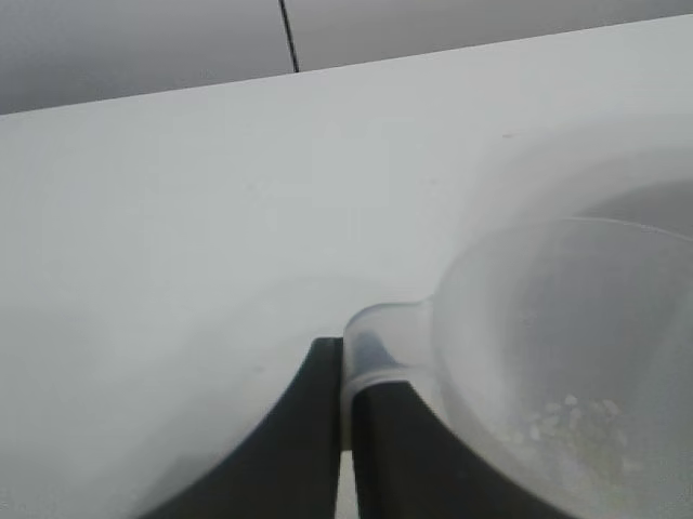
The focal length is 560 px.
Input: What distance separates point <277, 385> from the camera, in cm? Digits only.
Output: 22.3
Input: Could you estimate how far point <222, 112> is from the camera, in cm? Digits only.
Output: 36.2
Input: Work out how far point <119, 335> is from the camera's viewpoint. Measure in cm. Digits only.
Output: 25.0
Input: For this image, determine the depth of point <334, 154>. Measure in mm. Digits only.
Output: 321
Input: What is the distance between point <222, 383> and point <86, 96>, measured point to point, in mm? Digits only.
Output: 349
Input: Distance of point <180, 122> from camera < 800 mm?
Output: yes
